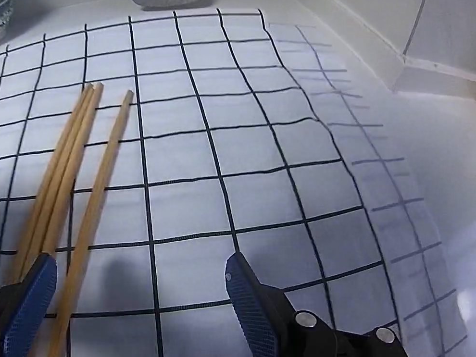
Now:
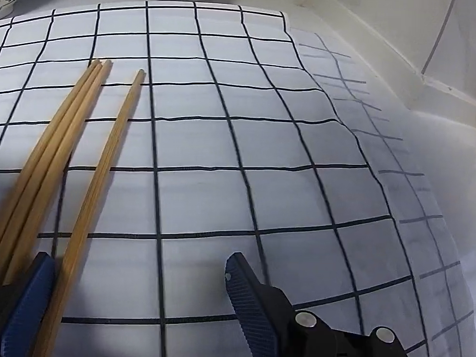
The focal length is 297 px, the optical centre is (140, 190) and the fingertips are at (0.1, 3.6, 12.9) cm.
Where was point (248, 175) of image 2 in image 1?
[226, 182]
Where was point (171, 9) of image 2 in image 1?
[153, 22]
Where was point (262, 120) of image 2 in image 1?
[239, 127]
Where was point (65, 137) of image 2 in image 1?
[69, 163]
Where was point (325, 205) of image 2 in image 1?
[297, 202]
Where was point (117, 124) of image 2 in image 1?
[108, 147]
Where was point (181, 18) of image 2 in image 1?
[163, 30]
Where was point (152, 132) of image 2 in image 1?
[141, 151]
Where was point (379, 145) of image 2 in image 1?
[356, 135]
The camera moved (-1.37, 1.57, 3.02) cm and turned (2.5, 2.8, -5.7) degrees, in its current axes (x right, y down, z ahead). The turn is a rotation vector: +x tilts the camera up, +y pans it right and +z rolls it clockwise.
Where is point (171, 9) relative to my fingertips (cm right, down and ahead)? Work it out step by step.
Match in image 1: (153, 22)
Lens distortion: too large to triangulate
Estimated depth ~ 24.7 cm
Right of the camera ~ 3.0 cm
Down from the camera ~ -17.4 cm
From the fingertips = (right, down, depth) - fingertips = (3.0, -17.4, 24.7) - (0.1, 3.6, 12.9) = (2.9, -21.0, 11.8) cm
If I closed now, would that point be between the fingertips? no
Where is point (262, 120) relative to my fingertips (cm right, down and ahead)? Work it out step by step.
Match in image 1: (239, 127)
Lens distortion: too large to triangulate
Estimated depth ~ 17.6 cm
Right of the camera ~ 7.8 cm
Down from the camera ~ -4.5 cm
From the fingertips = (right, down, depth) - fingertips = (7.8, -4.5, 17.6) - (0.1, 3.6, 12.9) = (7.7, -8.1, 4.7) cm
If I closed now, would that point be between the fingertips? no
